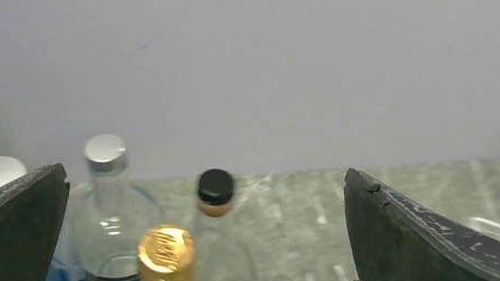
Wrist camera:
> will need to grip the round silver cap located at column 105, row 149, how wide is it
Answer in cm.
roughly 3.2 cm
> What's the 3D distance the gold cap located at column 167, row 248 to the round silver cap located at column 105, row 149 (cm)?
roughly 17.5 cm
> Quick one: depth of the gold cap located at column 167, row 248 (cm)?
roughly 23.2 cm
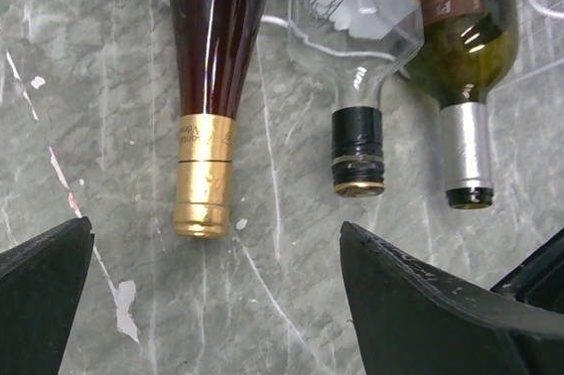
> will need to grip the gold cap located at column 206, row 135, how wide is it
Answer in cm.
roughly 2.6 cm
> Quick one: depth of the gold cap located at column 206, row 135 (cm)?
roughly 22.1 cm
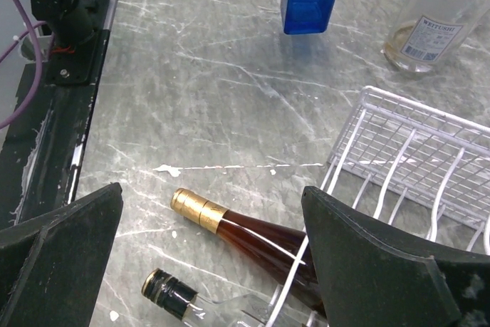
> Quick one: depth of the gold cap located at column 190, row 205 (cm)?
roughly 33.8 cm
